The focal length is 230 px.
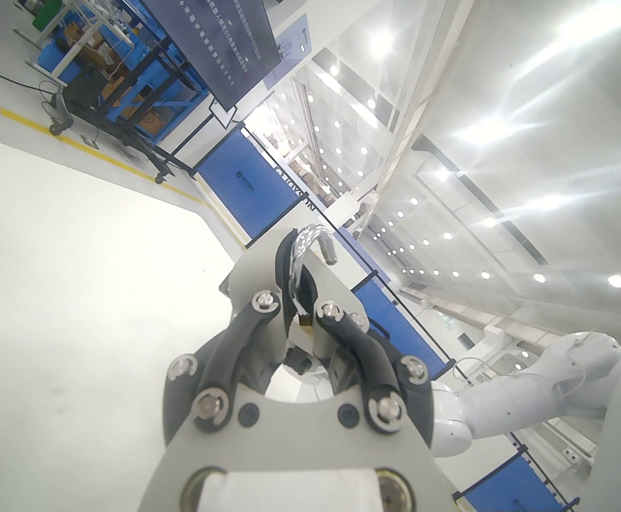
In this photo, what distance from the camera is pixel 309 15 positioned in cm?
278.0

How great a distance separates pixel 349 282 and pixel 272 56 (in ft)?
8.94

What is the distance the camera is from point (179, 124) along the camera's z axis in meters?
2.84

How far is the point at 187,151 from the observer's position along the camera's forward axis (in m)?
3.24

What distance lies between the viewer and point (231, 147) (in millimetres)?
3514

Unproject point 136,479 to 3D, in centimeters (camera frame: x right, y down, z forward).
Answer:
(-14.6, 19.8, 18.5)

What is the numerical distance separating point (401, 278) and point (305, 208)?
4.68 m

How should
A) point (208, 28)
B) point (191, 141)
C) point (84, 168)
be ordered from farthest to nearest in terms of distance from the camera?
point (191, 141) > point (208, 28) > point (84, 168)

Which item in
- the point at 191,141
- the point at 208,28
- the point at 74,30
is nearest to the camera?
the point at 208,28

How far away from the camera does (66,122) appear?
143.6 centimetres

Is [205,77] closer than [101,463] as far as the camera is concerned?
No

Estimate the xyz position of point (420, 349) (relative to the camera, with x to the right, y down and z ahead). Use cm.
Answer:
(149.4, 117.7, 286.4)

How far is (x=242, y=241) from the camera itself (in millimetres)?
3485

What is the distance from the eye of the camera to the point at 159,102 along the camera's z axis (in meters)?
2.40

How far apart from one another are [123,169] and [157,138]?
996mm

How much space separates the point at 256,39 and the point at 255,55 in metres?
0.14

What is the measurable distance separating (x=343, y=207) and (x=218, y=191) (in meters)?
3.12

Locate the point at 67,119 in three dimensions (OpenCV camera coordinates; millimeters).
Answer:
(-1595, -928, 1439)

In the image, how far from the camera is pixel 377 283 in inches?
120.95

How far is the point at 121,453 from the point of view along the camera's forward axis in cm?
19.1

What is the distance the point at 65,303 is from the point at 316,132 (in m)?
7.02

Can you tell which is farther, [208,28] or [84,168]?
[208,28]

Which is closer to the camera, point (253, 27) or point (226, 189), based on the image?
point (253, 27)
